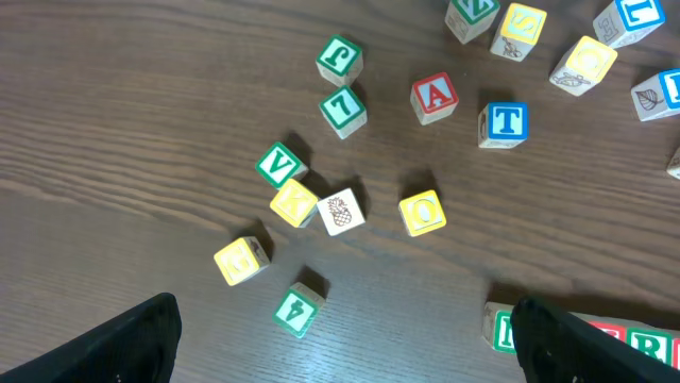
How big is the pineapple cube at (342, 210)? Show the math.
Physical span ≈ 3.2 cm
Endpoints: (322, 219), (358, 204)
Span in the image = √((358 − 322)² + (219 − 204)²) = 39 px
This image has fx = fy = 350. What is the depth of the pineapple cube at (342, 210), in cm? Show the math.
Distance from the camera = focal length × physical span / span in the image = 350 × 3.2 / 39 = 28.7 cm
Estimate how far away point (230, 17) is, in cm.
34.4
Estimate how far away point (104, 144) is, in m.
0.345
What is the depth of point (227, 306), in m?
0.312
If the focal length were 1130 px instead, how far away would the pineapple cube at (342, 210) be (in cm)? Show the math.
Distance from the camera = focal length × physical span / span in the image = 1130 × 3.2 / 39 = 92.7 cm
